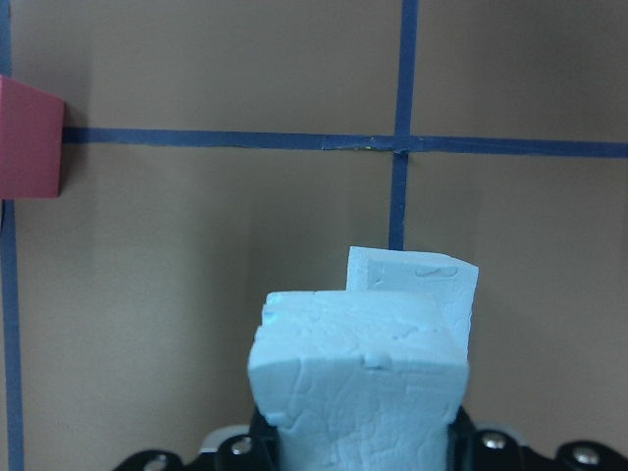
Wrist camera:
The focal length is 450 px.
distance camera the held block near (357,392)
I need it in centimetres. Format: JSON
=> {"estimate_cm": 12.1}
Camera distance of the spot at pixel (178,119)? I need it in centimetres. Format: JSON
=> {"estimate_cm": 28.0}
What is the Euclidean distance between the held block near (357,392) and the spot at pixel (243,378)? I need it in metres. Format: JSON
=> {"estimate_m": 0.193}
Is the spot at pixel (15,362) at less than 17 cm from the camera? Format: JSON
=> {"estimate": false}
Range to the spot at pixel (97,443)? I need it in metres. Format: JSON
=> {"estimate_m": 0.295}
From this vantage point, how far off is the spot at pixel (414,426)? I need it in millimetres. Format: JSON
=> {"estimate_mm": 121}
